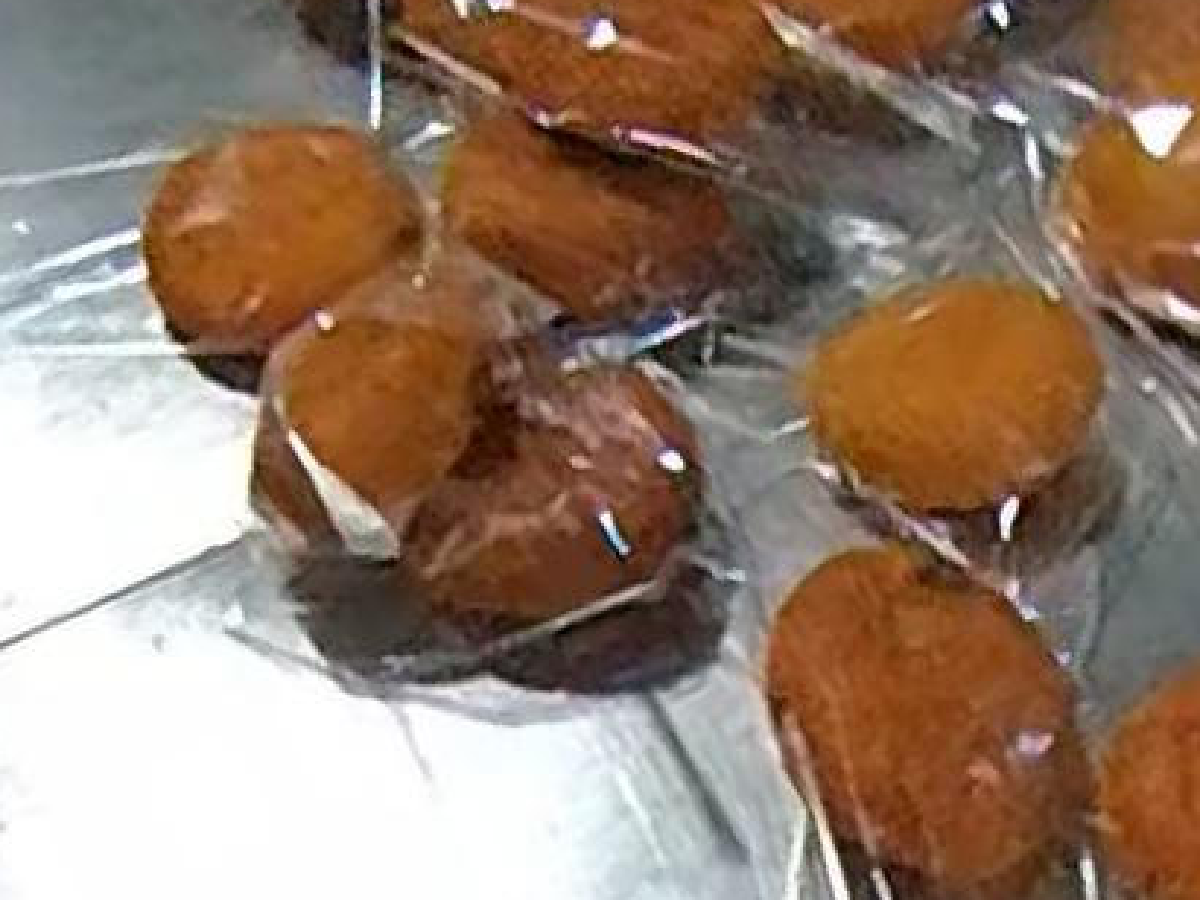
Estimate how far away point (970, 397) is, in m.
0.611
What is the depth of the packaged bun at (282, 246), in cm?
68.4
